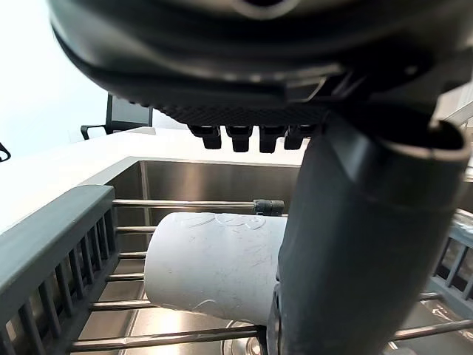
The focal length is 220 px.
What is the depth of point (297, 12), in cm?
3.6
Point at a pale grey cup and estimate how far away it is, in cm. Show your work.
Pixel: (215, 266)
Edges: (204, 314), (220, 214)
Size in pixels = √((220 - 204)² + (314 - 214)²) = 101 px
Actual size ≈ 5.9 cm
Depth = focal length · actual size / size in pixels = 220 · 5.9 / 101 = 12.9 cm
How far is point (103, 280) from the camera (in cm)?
15.3
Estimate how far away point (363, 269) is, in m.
0.048
